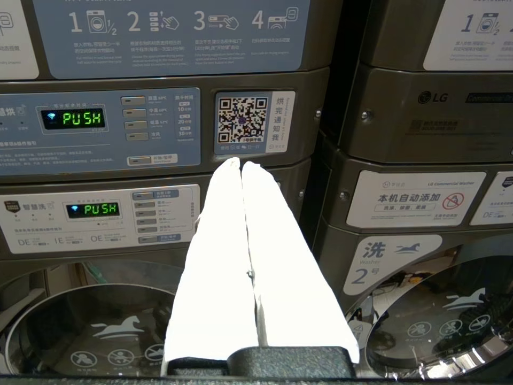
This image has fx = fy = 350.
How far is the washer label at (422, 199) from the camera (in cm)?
56.5
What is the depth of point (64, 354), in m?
0.702
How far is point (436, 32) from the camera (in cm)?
40.3
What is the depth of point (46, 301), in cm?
60.7
